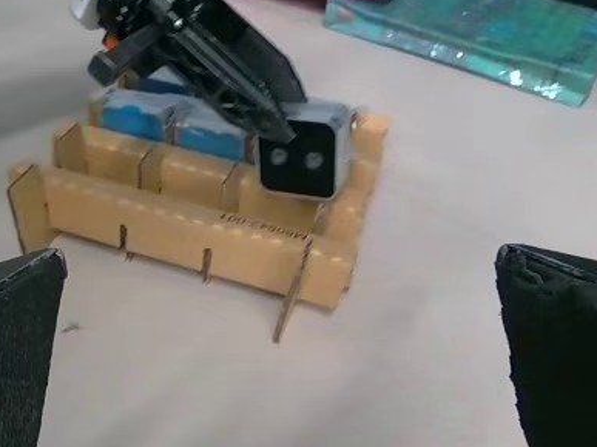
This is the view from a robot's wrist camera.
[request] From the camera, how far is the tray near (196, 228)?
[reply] 0.297 meters
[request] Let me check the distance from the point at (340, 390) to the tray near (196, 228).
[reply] 0.101 meters
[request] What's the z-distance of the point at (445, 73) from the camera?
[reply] 0.577 meters
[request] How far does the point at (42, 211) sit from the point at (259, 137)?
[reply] 0.119 meters
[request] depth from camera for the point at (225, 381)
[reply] 0.269 meters
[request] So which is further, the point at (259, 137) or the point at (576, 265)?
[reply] The point at (259, 137)
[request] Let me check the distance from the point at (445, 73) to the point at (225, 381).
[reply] 0.406 meters
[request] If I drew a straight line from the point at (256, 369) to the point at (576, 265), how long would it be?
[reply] 0.206 meters
